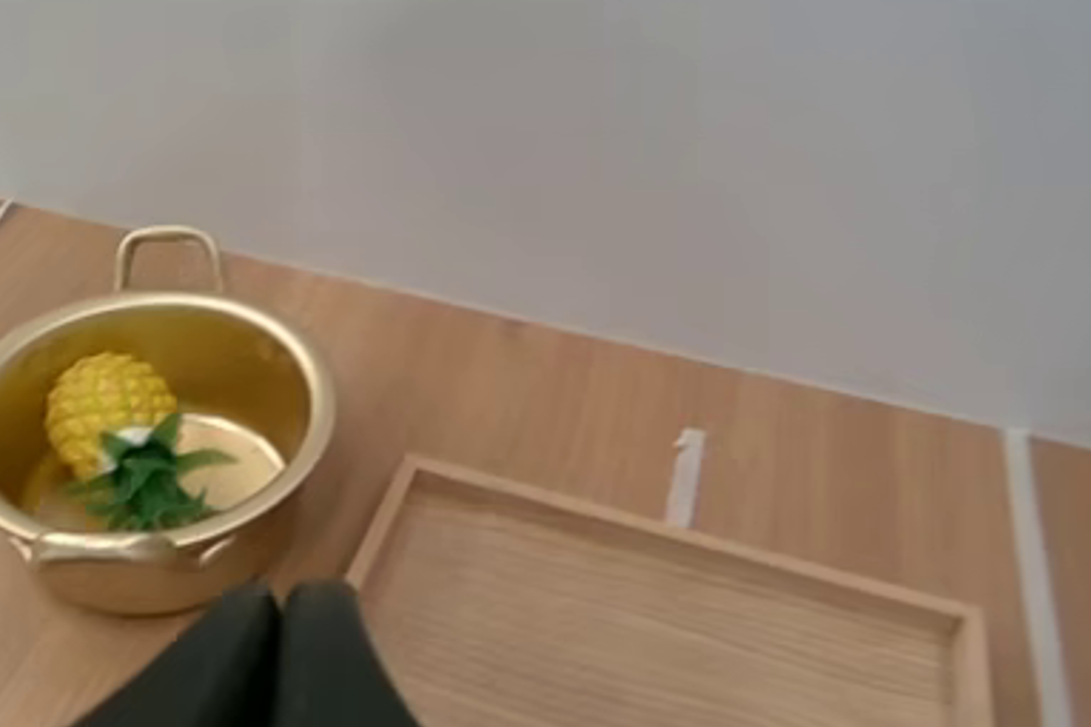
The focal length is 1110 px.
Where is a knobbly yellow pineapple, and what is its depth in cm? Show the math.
Location: (109, 392)
Opposite edges: (53, 445), (150, 365)
Size in pixels = sqrt((150 - 53)**2 + (445 - 365)**2) = 126 px
Real size ~ 5.7 cm
Distance from the camera = focal length * real size / size in pixels = 1110 * 5.7 / 126 = 50.2 cm
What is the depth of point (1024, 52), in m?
0.47
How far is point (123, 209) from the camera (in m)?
0.67
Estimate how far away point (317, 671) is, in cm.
9.6
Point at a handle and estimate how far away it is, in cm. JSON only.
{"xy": [149, 235], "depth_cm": 65.7}
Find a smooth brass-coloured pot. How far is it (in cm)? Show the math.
Location: (243, 372)
Opposite edges: (23, 556), (275, 321)
Size in pixels = sqrt((275 - 23)**2 + (556 - 321)**2) = 345 px
Real size ~ 15.3 cm
Distance from the camera = focal length * real size / size in pixels = 1110 * 15.3 / 345 = 49.2 cm
